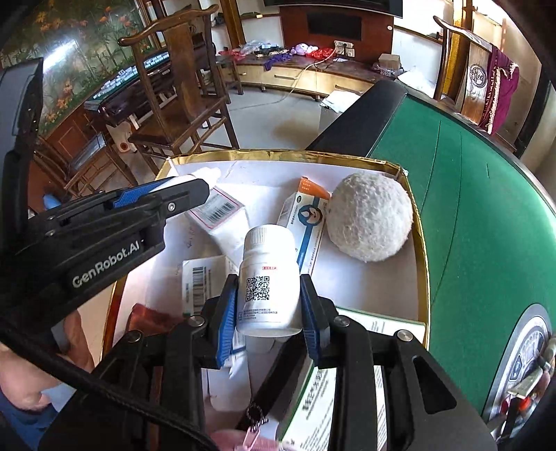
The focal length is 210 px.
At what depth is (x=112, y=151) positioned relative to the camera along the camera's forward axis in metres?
1.103

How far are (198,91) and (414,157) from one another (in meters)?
0.887

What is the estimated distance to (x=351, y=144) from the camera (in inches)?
9.42

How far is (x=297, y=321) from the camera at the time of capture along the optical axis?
0.304 ft

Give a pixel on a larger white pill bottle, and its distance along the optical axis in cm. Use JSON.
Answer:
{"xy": [267, 273], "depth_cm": 10.0}

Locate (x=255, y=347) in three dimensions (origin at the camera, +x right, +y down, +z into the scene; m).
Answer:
(-0.008, 0.086, 0.137)

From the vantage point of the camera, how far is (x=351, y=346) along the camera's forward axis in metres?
0.062

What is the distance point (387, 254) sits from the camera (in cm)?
13.4

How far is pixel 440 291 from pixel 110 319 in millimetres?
283

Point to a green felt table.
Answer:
(487, 209)

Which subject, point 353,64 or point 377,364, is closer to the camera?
point 377,364

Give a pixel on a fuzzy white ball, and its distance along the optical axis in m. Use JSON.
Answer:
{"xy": [369, 217], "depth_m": 0.124}

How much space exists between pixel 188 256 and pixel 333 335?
0.469 ft

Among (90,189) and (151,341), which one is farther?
(90,189)

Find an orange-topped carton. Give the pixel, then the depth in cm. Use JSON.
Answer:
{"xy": [305, 209], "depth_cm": 17.3}

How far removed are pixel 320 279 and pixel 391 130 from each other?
0.254m

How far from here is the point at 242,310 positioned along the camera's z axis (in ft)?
0.308

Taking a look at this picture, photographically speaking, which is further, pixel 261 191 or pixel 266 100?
pixel 266 100

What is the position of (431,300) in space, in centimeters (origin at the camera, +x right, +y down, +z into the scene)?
(14.9, 6.6, 14.2)

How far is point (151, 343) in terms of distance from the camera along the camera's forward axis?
6.7 cm

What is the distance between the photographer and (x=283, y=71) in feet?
4.845
